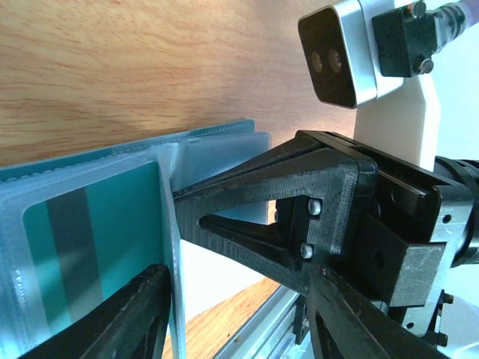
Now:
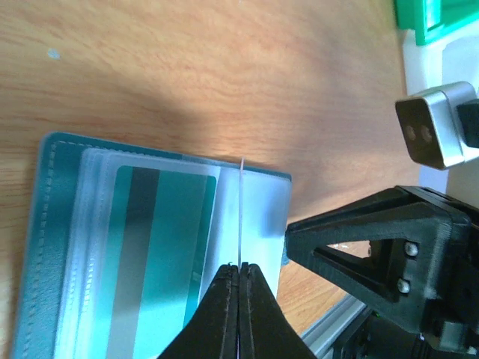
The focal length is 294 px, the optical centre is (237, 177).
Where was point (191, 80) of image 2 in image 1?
[122, 22]
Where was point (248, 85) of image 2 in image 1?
[201, 31]
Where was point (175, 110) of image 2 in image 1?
[102, 65]
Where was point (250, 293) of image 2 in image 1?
on the gripper
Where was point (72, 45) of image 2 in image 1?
out of view
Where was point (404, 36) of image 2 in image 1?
out of view
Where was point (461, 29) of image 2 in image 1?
out of view
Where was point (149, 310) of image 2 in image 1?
hidden
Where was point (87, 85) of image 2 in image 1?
out of view
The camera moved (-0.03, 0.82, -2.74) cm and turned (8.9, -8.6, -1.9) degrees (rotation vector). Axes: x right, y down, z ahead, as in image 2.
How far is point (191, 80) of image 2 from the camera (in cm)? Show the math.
In image 1: (122, 22)
Lens distortion: small
Corrected for the turn = (122, 22) rotated by (-8.9, 8.6, 1.9) degrees = (180, 79)
Shift in x = 180 - 191 = -11 px
Pixels from centre = 180 - 237 = -57 px
Depth = (focal length * move right - pixels from centre * move ahead) / shift = (294 * (-0.03) - (-57) * (-2.74)) / (-11) = (-8.82 - 156.18) / (-11) = -165 / (-11) = 15.0 cm
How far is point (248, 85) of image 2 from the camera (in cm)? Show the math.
In image 1: (201, 31)
Lens distortion: small
Corrected for the turn = (201, 31) rotated by (-8.9, 8.6, 1.9) degrees = (250, 85)
Shift in x = 250 - 248 = 2 px, too small to triangulate
Depth ≈ 17.1 cm
